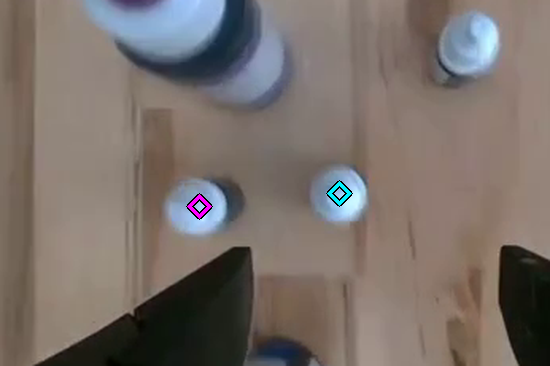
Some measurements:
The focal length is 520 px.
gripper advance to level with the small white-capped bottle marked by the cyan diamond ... 54 mm
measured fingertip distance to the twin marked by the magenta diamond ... 73 mm
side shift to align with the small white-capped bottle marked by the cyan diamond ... left by 9 mm
